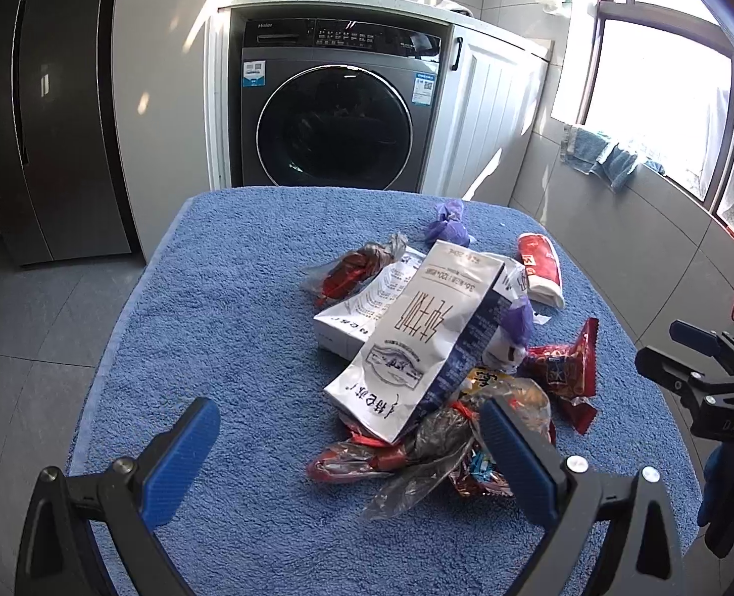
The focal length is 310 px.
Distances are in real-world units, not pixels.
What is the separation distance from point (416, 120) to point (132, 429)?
1.013 metres

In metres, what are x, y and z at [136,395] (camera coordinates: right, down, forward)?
(-0.168, 0.070, 0.172)

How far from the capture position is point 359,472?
151 mm

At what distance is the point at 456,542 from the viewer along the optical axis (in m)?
0.137

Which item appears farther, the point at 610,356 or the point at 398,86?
the point at 398,86

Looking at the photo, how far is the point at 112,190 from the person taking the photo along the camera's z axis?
0.766 meters

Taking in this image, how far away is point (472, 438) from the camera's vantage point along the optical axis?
15.1cm

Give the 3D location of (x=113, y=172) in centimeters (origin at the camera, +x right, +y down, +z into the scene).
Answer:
(-85.1, -43.9, 72.6)

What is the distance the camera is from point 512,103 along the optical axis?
0.855m

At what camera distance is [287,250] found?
0.326 metres

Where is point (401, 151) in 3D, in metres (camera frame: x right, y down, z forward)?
(0.114, -0.466, 0.910)

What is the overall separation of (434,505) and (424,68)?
1.019 meters

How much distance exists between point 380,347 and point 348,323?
3.7 centimetres

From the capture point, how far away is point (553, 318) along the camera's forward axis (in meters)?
0.305

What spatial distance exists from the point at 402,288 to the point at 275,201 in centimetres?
25.6

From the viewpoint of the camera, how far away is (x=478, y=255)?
0.193 metres

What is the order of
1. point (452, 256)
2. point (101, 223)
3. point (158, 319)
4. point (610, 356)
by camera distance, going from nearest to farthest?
point (452, 256) → point (158, 319) → point (610, 356) → point (101, 223)

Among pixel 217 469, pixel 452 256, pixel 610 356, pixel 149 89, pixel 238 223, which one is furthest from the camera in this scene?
pixel 149 89

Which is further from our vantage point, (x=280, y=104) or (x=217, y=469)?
(x=280, y=104)

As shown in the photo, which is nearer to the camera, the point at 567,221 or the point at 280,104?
the point at 280,104

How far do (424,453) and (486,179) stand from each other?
1140 mm

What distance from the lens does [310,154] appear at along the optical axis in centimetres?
87.9

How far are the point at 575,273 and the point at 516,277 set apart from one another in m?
0.233
